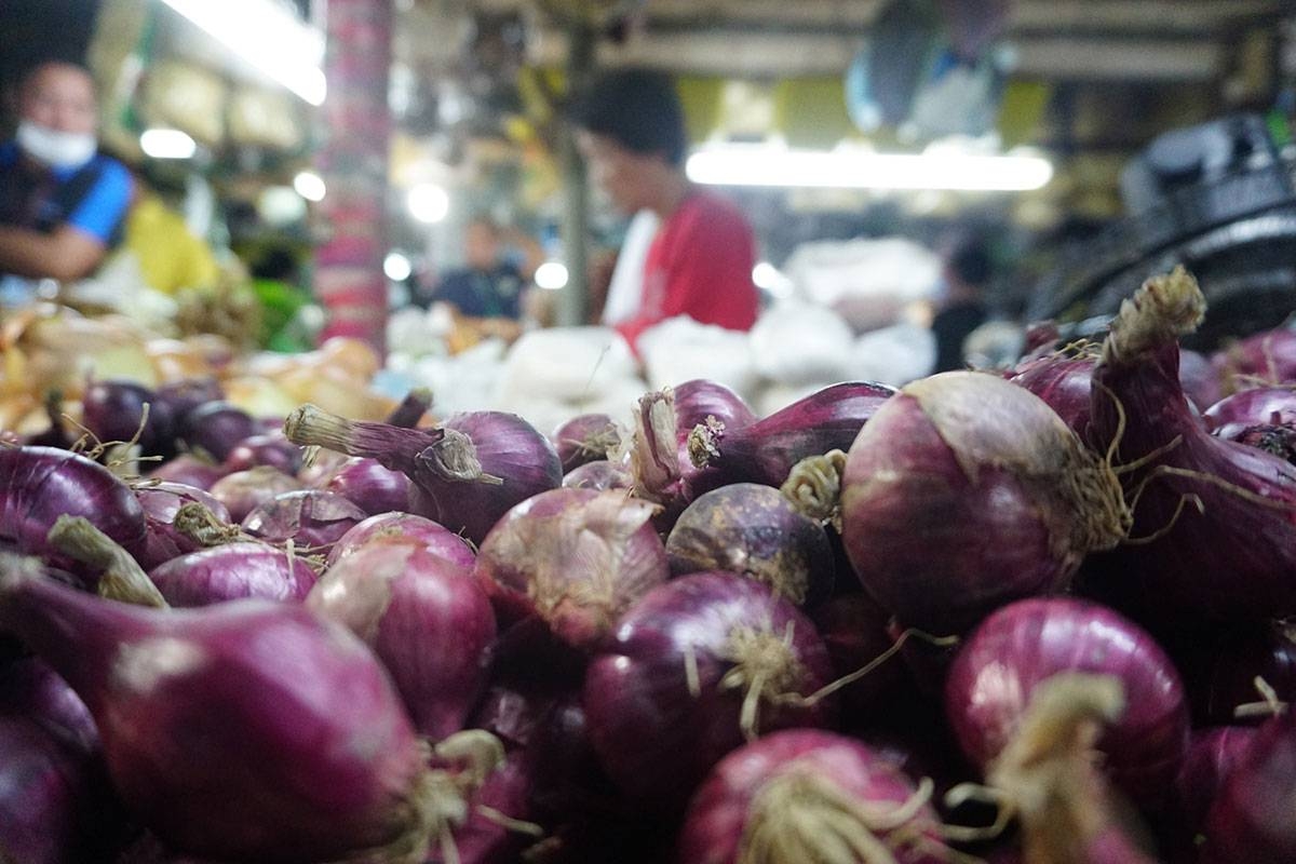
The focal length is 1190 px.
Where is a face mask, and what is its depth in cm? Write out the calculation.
Pixel: (56, 145)
Endpoints: (17, 136), (93, 154)
Size in pixels = √((93 - 17)² + (154 - 136)²) = 78 px
Physical size ≈ 17.1 cm
Depth = focal length × physical size / size in pixels = 1190 × 17.1 / 78 = 260.9 cm
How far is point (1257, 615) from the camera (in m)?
0.94
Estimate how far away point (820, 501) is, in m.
0.95
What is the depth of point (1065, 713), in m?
0.84
